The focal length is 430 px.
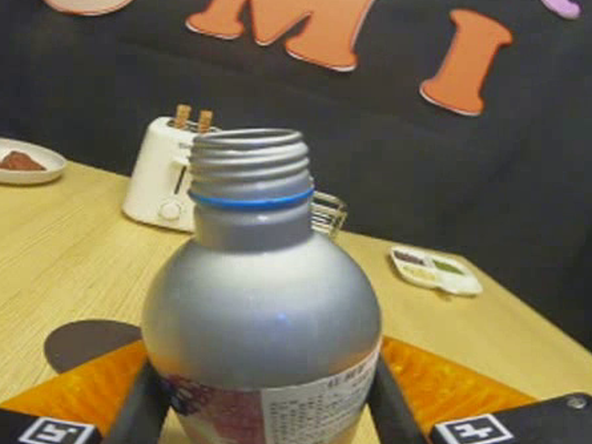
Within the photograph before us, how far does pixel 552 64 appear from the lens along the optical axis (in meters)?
0.791

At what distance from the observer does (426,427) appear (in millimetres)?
91

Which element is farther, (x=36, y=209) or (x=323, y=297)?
(x=36, y=209)

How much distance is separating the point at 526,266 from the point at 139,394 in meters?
1.014

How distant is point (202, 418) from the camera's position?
0.365ft

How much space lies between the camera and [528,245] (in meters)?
0.906

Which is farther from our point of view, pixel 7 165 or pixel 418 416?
pixel 7 165

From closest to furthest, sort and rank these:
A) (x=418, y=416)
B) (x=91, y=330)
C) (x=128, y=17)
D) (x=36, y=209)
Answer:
(x=418, y=416) → (x=91, y=330) → (x=36, y=209) → (x=128, y=17)

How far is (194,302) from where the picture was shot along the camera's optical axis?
101 millimetres

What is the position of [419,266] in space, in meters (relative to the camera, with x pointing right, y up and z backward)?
(0.220, -0.094, -0.737)

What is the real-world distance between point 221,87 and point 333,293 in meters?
0.772

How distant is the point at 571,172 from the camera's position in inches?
33.85

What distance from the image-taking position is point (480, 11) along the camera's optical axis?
0.755 meters

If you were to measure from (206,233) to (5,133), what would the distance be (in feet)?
3.151

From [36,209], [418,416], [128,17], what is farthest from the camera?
[128,17]

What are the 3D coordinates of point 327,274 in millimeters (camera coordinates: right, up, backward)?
(8, -15, -108)

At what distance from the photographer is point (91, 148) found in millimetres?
813

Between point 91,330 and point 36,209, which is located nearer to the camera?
point 91,330

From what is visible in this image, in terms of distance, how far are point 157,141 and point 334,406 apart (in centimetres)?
51.1

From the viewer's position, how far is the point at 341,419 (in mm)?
118

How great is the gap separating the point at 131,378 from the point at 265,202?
7.4 cm

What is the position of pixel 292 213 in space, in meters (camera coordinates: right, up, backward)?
(-0.001, 0.002, -0.103)

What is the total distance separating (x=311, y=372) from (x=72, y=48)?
924mm
